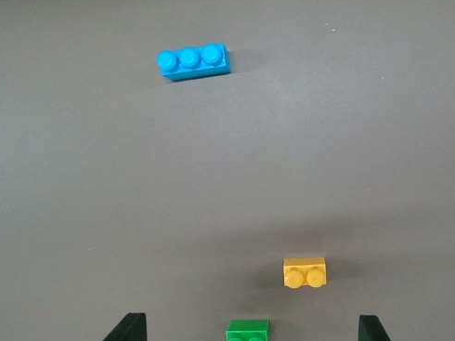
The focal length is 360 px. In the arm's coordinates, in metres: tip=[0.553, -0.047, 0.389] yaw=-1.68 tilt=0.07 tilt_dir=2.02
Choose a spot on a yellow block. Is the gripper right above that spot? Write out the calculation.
Yellow block: pixel (302, 270)
Where the gripper would land: (286, 194)
Error right in the picture ~ 0.023 m
Error up in the picture ~ -0.109 m
Picture right, in the arm's axes = (cos(yaw), sin(yaw)) = (cos(-1.68), sin(-1.68)) = (-0.109, -0.994)
Picture up, in the arm's axes = (-sin(yaw), cos(yaw)) = (0.994, -0.109)
Move = error right * picture right + error up * picture up = 0.023 * (-0.109, -0.994) + (-0.109) * (0.994, -0.109) = (-0.111, -0.011) m
New position = tip + move = (0.553, -0.047) + (-0.111, -0.011) = (0.442, -0.058) m
Distance to move = sqrt((-0.111)**2 + (-0.011)**2) = 0.112 m
Lined up (within 0.02 m)? 0.112 >= 0.02, so no
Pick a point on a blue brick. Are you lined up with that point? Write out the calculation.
Blue brick: pixel (188, 62)
Where the gripper would land: (286, 194)
Error right in the picture ~ -0.132 m
Error up in the picture ~ 0.192 m
Picture right, in the arm's axes = (cos(yaw), sin(yaw)) = (cos(-1.68), sin(-1.68)) = (-0.109, -0.994)
Picture up, in the arm's axes = (-sin(yaw), cos(yaw)) = (0.994, -0.109)
Move = error right * picture right + error up * picture up = -0.132 * (-0.109, -0.994) + 0.192 * (0.994, -0.109) = (0.205, 0.110) m
New position = tip + move = (0.553, -0.047) + (0.205, 0.110) = (0.758, 0.063) m
Distance to move = sqrt(0.205**2 + 0.110**2) = 0.233 m
Lined up (within 0.02 m)? 0.233 >= 0.02, so no
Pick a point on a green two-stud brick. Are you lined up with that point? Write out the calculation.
Green two-stud brick: pixel (246, 334)
Where the gripper would land: (286, 194)
Error right in the picture ~ -0.061 m
Error up in the picture ~ -0.205 m
Picture right, in the arm's axes = (cos(yaw), sin(yaw)) = (cos(-1.68), sin(-1.68)) = (-0.109, -0.994)
Picture up, in the arm's axes = (-sin(yaw), cos(yaw)) = (0.994, -0.109)
Move = error right * picture right + error up * picture up = -0.061 * (-0.109, -0.994) + (-0.205) * (0.994, -0.109) = (-0.197, 0.083) m
New position = tip + move = (0.553, -0.047) + (-0.197, 0.083) = (0.356, 0.036) m
Distance to move = sqrt((-0.197)**2 + 0.083**2) = 0.214 m
Lined up (within 0.02 m)? 0.214 >= 0.02, so no
